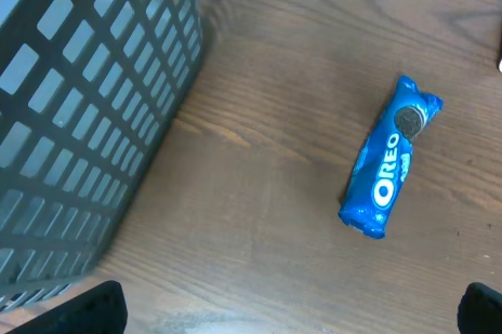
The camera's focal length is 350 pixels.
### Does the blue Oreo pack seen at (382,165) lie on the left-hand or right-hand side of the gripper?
right

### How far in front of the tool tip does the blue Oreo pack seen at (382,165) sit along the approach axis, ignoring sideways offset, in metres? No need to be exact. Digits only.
0.28

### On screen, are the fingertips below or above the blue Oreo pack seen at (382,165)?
below

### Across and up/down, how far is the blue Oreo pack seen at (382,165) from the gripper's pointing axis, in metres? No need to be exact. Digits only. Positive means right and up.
0.10, -0.09

